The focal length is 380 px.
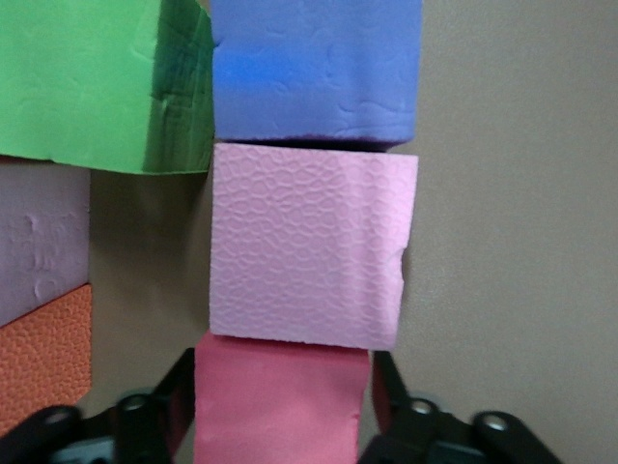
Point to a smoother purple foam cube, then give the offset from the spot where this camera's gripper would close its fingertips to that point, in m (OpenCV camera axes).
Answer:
(314, 69), offset (0.011, -0.109, -0.061)

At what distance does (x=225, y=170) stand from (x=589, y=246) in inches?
6.35

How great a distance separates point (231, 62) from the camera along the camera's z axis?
105 millimetres

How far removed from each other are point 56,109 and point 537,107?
177 mm

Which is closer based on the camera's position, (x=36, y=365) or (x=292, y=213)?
(x=292, y=213)

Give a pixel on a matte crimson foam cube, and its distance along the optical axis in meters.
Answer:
(280, 411), 0.124 meters

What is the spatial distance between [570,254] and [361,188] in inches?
4.75

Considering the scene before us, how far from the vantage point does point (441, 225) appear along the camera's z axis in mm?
168

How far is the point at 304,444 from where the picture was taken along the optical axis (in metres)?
0.126

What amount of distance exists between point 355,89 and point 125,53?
0.067 meters

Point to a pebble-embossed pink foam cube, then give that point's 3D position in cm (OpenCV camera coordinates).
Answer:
(307,243), at (-0.1, 0.2, 11.0)

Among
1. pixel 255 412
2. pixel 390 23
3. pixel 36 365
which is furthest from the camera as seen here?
pixel 36 365

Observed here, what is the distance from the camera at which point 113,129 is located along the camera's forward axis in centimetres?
11.1

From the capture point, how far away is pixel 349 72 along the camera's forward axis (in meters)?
0.103

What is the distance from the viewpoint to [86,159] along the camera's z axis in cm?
11.3

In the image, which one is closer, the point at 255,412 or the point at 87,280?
the point at 255,412

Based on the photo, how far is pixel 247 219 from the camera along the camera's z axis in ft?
0.363

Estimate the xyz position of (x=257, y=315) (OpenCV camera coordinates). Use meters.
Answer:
(-0.017, 0.025, 0.116)

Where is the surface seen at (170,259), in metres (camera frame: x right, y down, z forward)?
(-0.068, 0.011, 0.178)

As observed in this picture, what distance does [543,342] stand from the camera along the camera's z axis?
0.176m
